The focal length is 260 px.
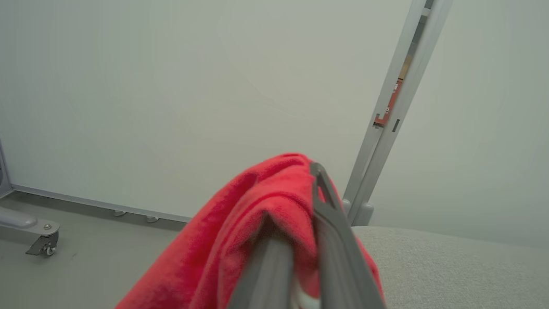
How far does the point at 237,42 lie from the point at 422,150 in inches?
21.47

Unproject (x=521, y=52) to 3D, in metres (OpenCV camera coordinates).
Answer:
(0.593, -0.246, 0.535)

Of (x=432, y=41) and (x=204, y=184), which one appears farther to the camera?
(x=204, y=184)

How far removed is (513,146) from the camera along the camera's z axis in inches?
24.82

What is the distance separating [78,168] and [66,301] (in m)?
0.328

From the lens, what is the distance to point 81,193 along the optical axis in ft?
2.463

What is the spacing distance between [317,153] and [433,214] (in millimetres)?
417

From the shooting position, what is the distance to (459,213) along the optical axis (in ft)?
2.381

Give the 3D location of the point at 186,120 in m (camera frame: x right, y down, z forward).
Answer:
(-0.219, -0.084, 0.651)

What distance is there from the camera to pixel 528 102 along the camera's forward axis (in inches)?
22.86

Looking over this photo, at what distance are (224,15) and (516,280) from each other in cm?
72.1

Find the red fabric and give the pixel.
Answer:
[213,265]

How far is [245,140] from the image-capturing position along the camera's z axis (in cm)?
66.7

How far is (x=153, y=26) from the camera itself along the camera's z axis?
0.562 m

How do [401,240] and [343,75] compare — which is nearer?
[401,240]

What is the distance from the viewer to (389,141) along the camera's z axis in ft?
2.140

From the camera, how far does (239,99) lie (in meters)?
0.623
